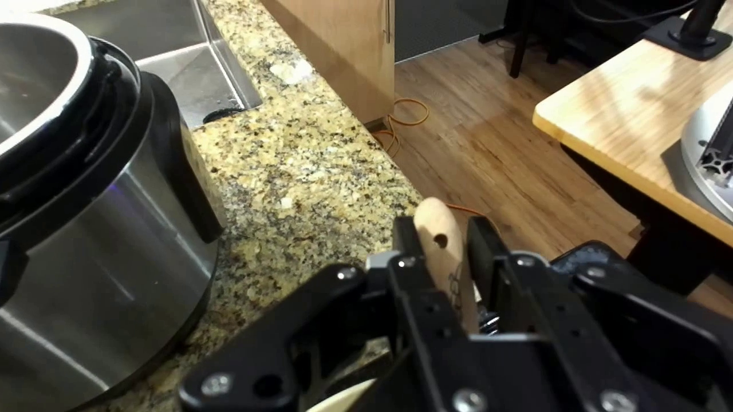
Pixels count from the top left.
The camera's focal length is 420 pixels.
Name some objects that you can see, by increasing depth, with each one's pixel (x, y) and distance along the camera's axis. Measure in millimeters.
- stainless steel pressure cooker: [112, 220], 234 mm
- round silver device: [46, 61], 293 mm
- round silver device: [703, 164], 393 mm
- black monitor stand: [694, 37], 536 mm
- stainless steel sink: [178, 42], 959 mm
- wooden cabinet: [350, 43], 1437 mm

